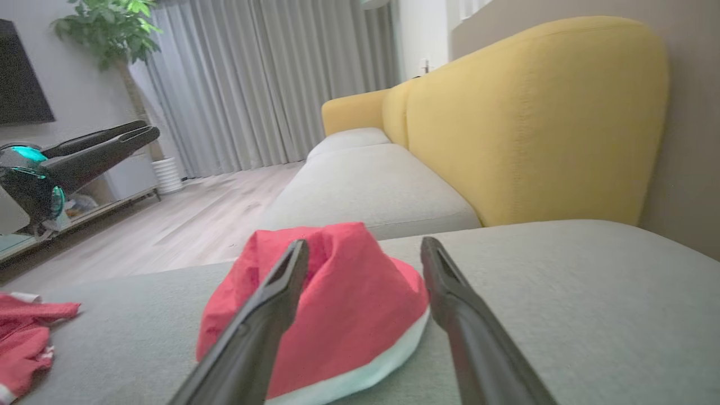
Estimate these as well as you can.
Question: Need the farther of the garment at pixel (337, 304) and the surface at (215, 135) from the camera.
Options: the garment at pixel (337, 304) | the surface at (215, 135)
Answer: the surface at (215, 135)

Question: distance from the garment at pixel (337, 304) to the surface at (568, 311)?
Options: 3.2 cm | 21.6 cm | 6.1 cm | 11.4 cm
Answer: 21.6 cm

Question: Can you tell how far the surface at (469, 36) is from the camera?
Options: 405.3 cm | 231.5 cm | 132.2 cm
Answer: 132.2 cm

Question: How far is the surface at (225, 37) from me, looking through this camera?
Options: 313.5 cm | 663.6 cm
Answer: 313.5 cm

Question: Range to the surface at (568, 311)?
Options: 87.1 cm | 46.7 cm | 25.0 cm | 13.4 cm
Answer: 25.0 cm

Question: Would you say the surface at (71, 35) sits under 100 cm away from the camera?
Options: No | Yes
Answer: No

